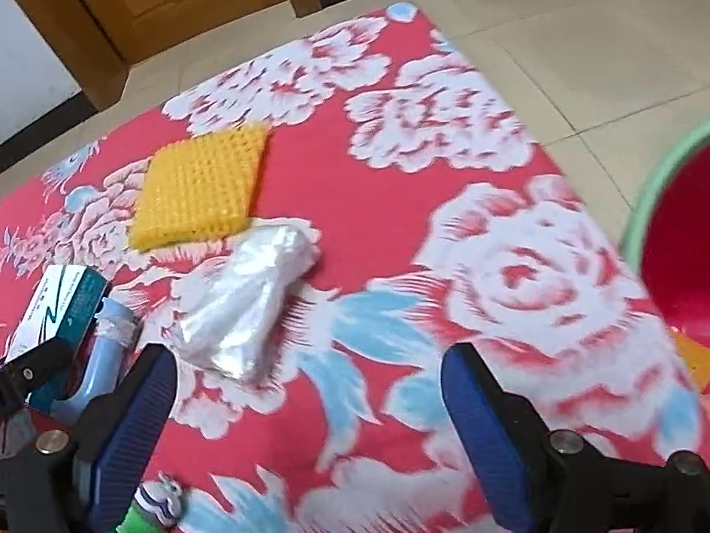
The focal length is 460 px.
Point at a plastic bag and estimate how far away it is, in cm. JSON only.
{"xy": [223, 331], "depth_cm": 18.4}
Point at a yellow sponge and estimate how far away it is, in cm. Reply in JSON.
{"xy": [198, 188], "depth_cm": 25.9}
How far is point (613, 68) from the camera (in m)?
0.93
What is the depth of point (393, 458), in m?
0.15
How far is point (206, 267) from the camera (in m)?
0.24
